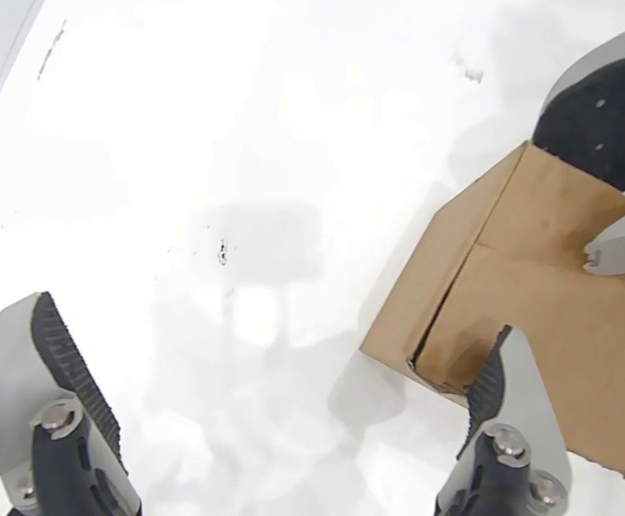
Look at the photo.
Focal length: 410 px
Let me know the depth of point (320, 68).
22.3 cm

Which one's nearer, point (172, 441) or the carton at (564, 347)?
the carton at (564, 347)

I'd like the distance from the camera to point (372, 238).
20.8 cm

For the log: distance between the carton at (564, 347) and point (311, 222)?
12.2 cm

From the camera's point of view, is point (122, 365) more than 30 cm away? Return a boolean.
false

